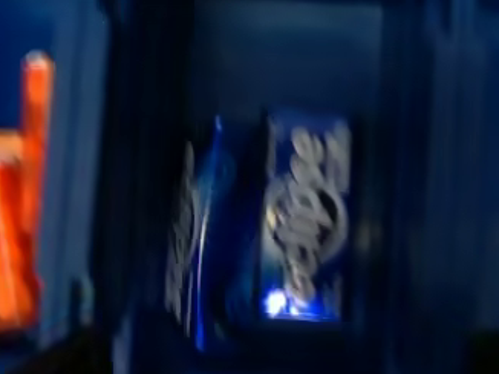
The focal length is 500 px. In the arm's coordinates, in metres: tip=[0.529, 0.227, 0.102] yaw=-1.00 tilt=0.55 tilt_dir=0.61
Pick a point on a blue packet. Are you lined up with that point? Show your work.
Blue packet: pixel (303, 262)
Where the gripper would land: (304, 274)
Error right in the image: about 0.000 m
Error up in the image: about 0.004 m
Image right, in the arm's axes = (cos(yaw), sin(yaw)) = (cos(-1.00), sin(-1.00)) = (0.540, -0.841)
Image up, in the arm's axes = (-sin(yaw), cos(yaw)) = (0.841, 0.540)
Move = error right * image right + error up * image up = 0.000 * (0.540, -0.841) + 0.004 * (0.841, 0.540) = (0.003, 0.002) m
Goal = tip + move = (0.529, 0.227) + (0.003, 0.002) = (0.532, 0.229) m
Length of the move = sqrt(0.003^2 + 0.002^2) = 0.004 m
Lined up (within 0.02 m)? 0.004 < 0.02, so yes
